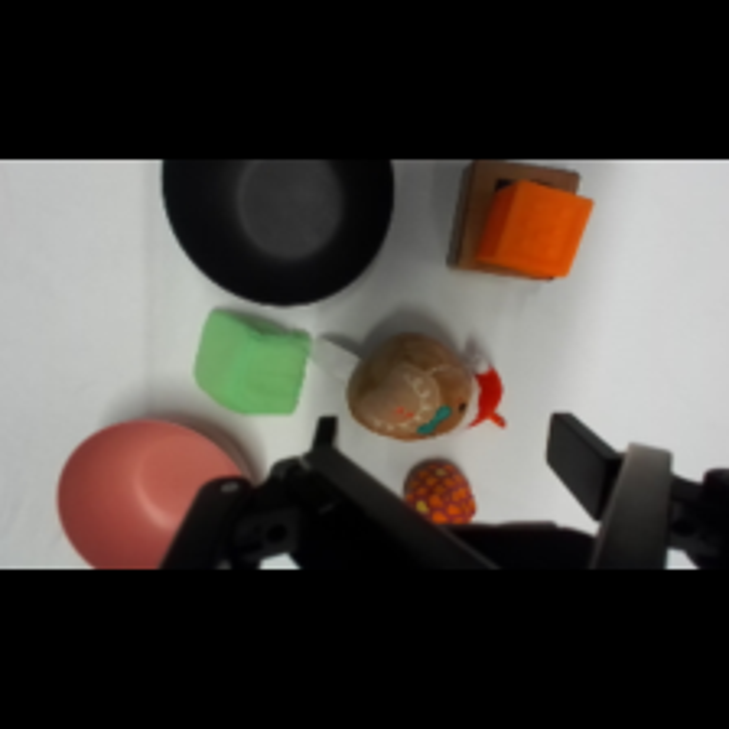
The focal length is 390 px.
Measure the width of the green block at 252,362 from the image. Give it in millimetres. I'd put it at 99 millimetres.
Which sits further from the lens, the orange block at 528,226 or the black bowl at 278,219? The farther one is the black bowl.
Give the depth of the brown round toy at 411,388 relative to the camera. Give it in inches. 12.3 inches or so.
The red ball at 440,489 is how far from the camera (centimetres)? That's 37.0 centimetres.
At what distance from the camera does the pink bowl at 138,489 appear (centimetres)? Roughly 40.8 centimetres.
